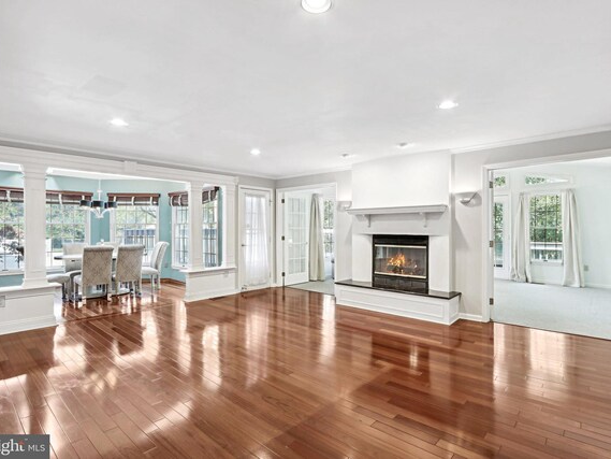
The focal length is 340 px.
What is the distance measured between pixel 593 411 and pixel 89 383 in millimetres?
3957

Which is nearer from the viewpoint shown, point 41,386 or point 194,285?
point 41,386

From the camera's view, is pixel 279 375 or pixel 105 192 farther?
pixel 105 192

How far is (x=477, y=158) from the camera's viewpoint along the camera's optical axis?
15.3 ft

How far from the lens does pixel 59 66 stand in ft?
8.17

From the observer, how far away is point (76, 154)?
5.02 meters

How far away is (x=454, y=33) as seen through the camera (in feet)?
6.50

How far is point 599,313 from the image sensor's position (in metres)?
4.97

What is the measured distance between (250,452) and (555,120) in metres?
4.17

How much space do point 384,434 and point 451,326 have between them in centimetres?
272

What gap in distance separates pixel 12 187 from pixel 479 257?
8903mm

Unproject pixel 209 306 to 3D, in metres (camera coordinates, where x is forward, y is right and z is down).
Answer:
(5.76, -1.60, 1.31)

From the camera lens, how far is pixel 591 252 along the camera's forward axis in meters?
7.17

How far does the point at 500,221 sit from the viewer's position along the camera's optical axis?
28.1ft

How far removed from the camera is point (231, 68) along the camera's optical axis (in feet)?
8.16

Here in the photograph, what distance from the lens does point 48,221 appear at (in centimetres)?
807

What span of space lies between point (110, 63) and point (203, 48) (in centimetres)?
76

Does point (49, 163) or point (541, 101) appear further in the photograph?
point (49, 163)

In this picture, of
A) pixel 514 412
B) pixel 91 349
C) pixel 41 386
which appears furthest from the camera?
pixel 91 349

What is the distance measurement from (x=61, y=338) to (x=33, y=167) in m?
2.29

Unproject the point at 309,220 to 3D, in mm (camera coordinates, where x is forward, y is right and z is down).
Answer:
(8158, 118, -209)

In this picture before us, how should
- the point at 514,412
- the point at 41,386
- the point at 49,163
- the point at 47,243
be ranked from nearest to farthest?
the point at 514,412
the point at 41,386
the point at 49,163
the point at 47,243

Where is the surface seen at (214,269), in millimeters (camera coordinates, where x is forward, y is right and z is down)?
(6575, -1749, 766)
